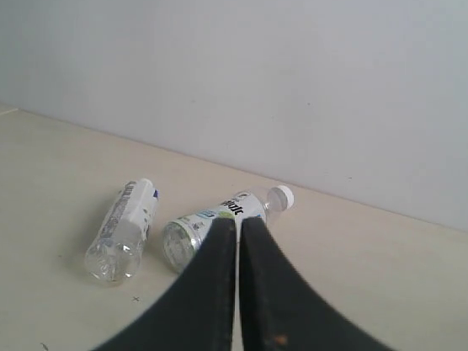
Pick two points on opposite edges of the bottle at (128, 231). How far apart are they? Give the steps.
Physical size: about 6.1 cm
Edge pixels: (104, 219), (145, 240)
Apparent size = sqrt((145 - 104)^2 + (240 - 219)^2) = 46 px
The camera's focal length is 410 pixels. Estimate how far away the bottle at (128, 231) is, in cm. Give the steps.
Distance from the camera = focal length * physical size / apparent size = 410 * 6.1 / 46 = 54.4 cm
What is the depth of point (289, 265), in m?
0.088
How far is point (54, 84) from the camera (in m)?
0.997
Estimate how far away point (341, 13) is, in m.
0.664
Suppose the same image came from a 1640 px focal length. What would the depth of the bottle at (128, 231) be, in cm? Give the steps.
Distance from the camera = focal length * physical size / apparent size = 1640 * 6.1 / 46 = 217.5 cm
